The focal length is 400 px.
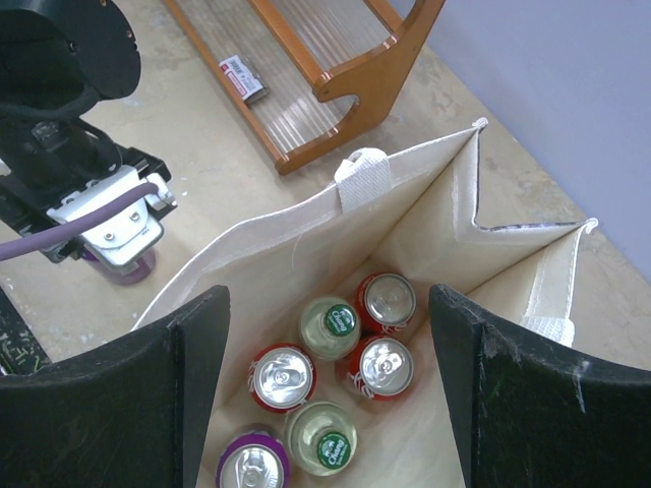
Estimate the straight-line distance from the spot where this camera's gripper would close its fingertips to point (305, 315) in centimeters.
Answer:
24.0

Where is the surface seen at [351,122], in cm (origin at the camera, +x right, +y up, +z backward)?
(2.5, 17.0, -53.4)

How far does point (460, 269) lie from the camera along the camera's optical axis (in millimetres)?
335

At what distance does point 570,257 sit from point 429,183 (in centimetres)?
10.7

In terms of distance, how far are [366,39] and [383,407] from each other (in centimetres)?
55.7

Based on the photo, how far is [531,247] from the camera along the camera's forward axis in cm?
26.5

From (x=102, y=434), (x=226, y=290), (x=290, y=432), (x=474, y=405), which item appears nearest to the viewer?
(x=102, y=434)

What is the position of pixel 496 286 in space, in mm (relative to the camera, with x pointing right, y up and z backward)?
(133, -30, -323)

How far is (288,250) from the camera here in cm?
27.1

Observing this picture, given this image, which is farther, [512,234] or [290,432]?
[290,432]

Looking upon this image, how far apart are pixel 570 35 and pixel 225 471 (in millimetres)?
625

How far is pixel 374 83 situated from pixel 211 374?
428 millimetres

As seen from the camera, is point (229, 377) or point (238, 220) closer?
point (229, 377)

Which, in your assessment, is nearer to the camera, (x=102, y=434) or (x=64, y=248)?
(x=102, y=434)

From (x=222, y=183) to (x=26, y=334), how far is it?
0.957 ft

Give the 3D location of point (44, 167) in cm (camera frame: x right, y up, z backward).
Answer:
(-18.6, 5.3, -25.4)

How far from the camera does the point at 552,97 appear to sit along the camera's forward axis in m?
0.559

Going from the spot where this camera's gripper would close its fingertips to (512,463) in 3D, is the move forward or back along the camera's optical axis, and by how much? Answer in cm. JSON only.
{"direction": "back", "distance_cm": 6.7}

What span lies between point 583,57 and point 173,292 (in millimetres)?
560

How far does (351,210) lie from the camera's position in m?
0.260

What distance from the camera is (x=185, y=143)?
21.46 inches

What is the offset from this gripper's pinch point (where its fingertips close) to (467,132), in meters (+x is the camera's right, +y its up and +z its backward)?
(0.086, 0.090, -0.102)

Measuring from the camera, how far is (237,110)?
573 millimetres

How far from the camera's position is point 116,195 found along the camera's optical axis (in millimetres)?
270

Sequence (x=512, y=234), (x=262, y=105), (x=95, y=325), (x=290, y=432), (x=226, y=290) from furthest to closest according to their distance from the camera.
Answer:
1. (x=262, y=105)
2. (x=95, y=325)
3. (x=290, y=432)
4. (x=512, y=234)
5. (x=226, y=290)

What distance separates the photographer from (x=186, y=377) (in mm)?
104

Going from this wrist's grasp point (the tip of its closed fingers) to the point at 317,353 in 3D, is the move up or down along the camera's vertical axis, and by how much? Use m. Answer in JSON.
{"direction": "down", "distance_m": 0.084}
